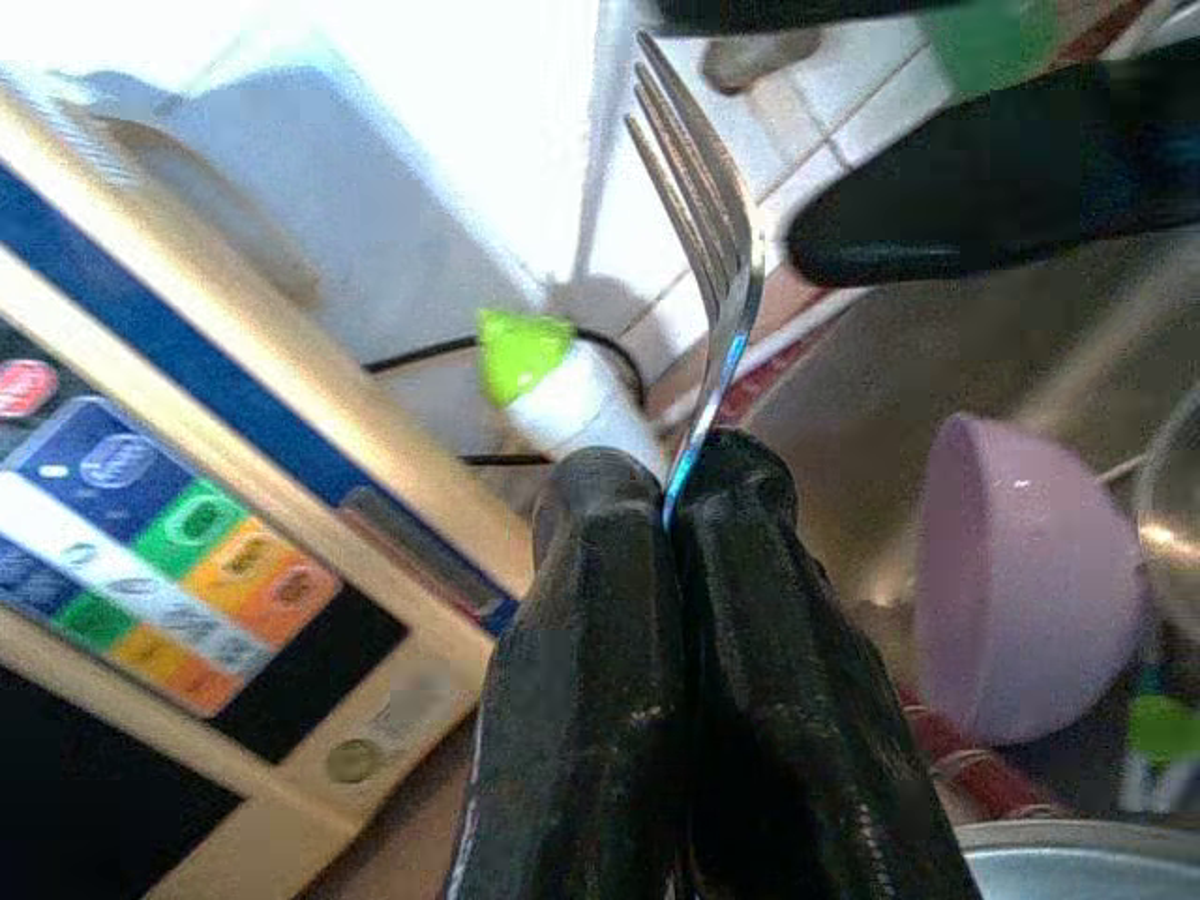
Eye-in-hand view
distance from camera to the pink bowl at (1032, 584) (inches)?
10.5
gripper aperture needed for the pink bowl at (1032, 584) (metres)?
0.102
